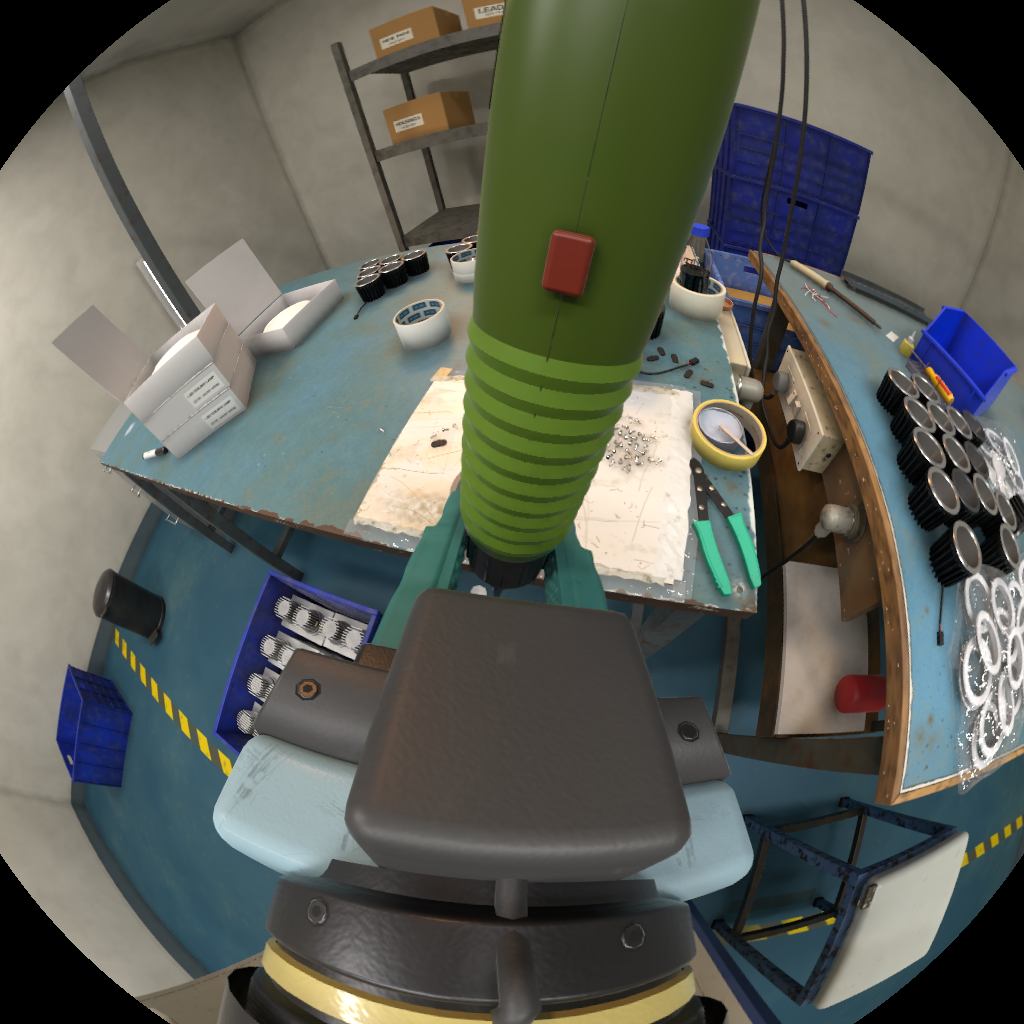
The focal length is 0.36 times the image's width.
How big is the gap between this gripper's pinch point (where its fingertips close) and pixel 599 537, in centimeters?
17.2

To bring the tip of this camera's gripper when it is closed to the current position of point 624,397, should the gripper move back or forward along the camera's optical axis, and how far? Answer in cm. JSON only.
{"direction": "back", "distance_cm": 9.5}

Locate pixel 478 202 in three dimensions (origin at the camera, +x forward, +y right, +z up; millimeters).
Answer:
(1901, -228, 2103)

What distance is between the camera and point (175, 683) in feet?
3.46

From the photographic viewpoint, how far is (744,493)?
1.053 feet

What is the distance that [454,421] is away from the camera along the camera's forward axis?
1.381ft

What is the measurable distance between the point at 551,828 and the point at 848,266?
3.11 m

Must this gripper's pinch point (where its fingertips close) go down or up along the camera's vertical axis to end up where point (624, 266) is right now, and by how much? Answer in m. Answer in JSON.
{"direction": "up", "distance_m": 0.039}

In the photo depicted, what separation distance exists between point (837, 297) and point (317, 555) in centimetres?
173.8

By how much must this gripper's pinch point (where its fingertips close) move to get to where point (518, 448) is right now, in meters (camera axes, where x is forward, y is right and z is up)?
(-0.091, 0.003, 0.014)

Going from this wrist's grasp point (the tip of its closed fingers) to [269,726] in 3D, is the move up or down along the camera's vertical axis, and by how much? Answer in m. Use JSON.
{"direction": "down", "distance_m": 0.033}

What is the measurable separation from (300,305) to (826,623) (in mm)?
1246

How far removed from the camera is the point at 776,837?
18.16 inches

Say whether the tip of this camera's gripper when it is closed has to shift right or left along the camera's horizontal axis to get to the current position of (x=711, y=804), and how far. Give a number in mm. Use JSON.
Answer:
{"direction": "right", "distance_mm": 33}

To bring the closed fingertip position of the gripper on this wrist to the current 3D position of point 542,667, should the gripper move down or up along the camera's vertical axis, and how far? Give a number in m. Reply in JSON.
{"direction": "down", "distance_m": 0.017}

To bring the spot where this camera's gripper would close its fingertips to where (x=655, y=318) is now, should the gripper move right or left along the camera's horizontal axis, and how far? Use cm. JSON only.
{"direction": "right", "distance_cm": 2.9}

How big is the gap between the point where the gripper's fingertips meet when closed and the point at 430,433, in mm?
281

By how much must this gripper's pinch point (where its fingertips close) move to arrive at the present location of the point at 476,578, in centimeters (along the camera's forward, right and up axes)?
(97.2, -10.9, -20.6)

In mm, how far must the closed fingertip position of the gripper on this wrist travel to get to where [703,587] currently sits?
211

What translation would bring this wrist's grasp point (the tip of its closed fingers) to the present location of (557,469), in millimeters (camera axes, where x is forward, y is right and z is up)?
(-86, 12, 10)
